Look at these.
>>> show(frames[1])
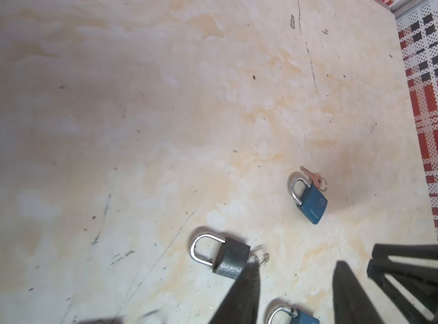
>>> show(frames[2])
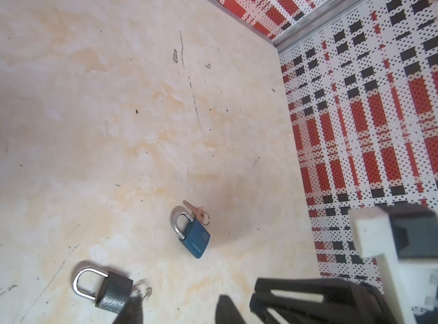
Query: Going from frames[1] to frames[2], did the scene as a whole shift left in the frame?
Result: yes
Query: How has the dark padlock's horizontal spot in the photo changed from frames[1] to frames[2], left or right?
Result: left
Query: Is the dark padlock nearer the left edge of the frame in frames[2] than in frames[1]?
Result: yes
